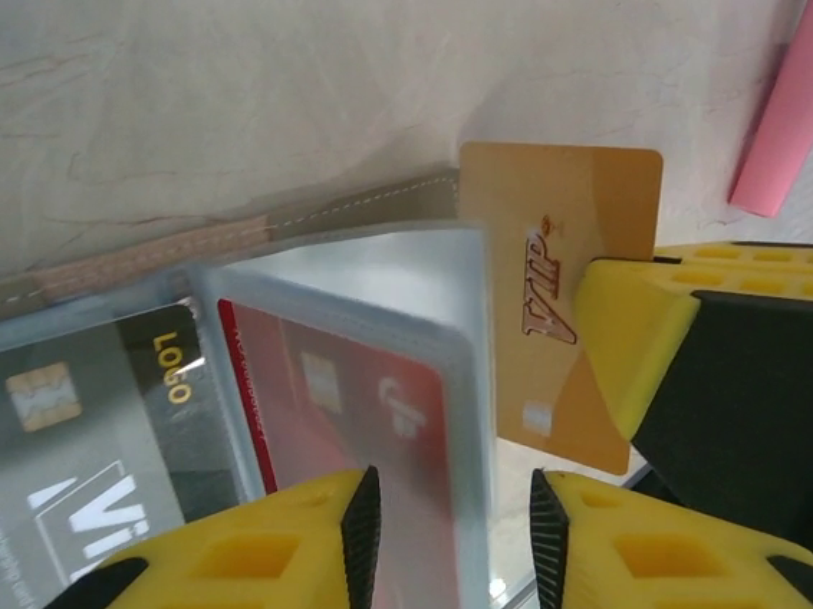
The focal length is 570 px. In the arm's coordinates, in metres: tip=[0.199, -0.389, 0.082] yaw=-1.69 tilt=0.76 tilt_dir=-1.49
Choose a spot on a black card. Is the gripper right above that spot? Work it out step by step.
Black card: pixel (99, 412)
Going straight down, the gripper lands at: (322, 404)
Gap right in the picture ≈ -0.038 m
Gap up in the picture ≈ 0.006 m
Picture right, in the arm's axes = (cos(yaw), sin(yaw)) = (cos(-1.69), sin(-1.69)) = (-0.119, -0.993)
Picture up, in the arm's axes = (-sin(yaw), cos(yaw)) = (0.993, -0.119)
Move = gap right × picture right + gap up × picture up = -0.038 × (-0.119, -0.993) + 0.006 × (0.993, -0.119) = (0.010, 0.037) m
New position = tip + move = (0.199, -0.389) + (0.010, 0.037) = (0.209, -0.352) m
Distance to move = √(0.010² + 0.037²) = 0.038 m
Lined up (within 0.02 m)? 0.038 ≥ 0.02, so no
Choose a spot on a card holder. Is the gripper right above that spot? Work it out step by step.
Card holder: pixel (344, 206)
Going straight down, the gripper lands at: (322, 404)
Gap right in the picture ≈ 0.021 m
Gap up in the picture ≈ 0.038 m
Picture right, in the arm's axes = (cos(yaw), sin(yaw)) = (cos(-1.69), sin(-1.69)) = (-0.119, -0.993)
Picture up, in the arm's axes = (-sin(yaw), cos(yaw)) = (0.993, -0.119)
Move = gap right × picture right + gap up × picture up = 0.021 × (-0.119, -0.993) + 0.038 × (0.993, -0.119) = (0.035, -0.025) m
New position = tip + move = (0.199, -0.389) + (0.035, -0.025) = (0.234, -0.414) m
Distance to move = √(0.035² + (-0.025)²) = 0.043 m
Lined up (within 0.02 m)? 0.043 ≥ 0.02, so no
